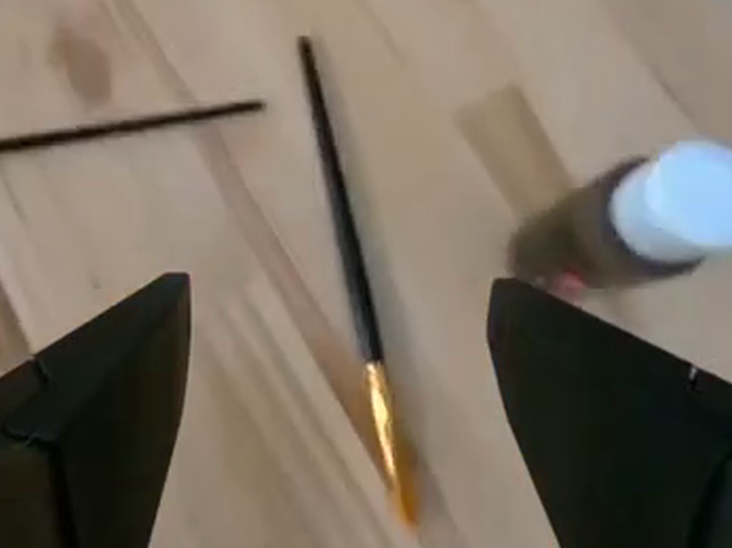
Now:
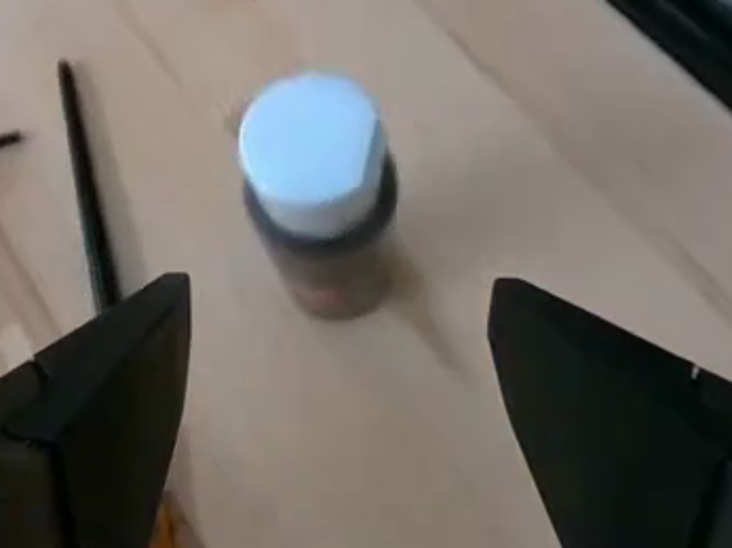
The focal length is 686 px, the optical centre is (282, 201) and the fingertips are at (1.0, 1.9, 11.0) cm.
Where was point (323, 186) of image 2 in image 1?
[714, 236]
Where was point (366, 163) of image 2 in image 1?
out of view
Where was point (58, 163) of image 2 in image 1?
[299, 134]
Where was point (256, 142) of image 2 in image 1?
[674, 197]
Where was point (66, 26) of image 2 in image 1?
[300, 0]
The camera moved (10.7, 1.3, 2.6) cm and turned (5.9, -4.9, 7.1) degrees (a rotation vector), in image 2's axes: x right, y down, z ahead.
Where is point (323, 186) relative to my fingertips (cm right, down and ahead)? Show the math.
In image 1: (714, 236)
Lens distortion: small
Without the rotation = (714, 236) rotated by (-5.9, 4.9, -7.1) degrees = (810, 250)
Parallax in x = 810 - 323 = 487 px
Pixels from centre = 810 - 282 = 528 px
Depth = (focal length * move right - pixels from centre * move ahead) / parallax = (686 * 10.7 - 528 * 2.6) / 487 = (7340.2 - 1372.8) / 487 = 5967.4 / 487 = 12.3 cm
Right of the camera = (x - centre x) * depth / focal length = (323 - 282) * 12.3 / 686 = 0.7 cm
Down from the camera = (y - centre y) * depth / focal length = (186 - 201) * 12.3 / 686 = -0.3 cm
Offset = (right, down, depth) - fingertips = (0.7, -0.3, 12.3) - (1.0, 1.9, 11.0) = (-0.3, -2.2, 1.3) cm
Between the fingers? no
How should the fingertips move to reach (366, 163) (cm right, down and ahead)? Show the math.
In image 1: out of view, so can't triangulate
Estimated depth ≈ 12.1 cm
Right of the camera = (x - centre x) * depth / focal length = (366 - 282) * 12.1 / 686 = 1.5 cm
Down from the camera = (y - centre y) * depth / focal length = (163 - 201) * 12.1 / 686 = -0.7 cm
Offset = (right, down, depth) - fingertips = (1.5, -0.7, 12.1) - (1.0, 1.9, 11.0) = (0.5, -2.6, 1.1) cm
Between the fingers? no
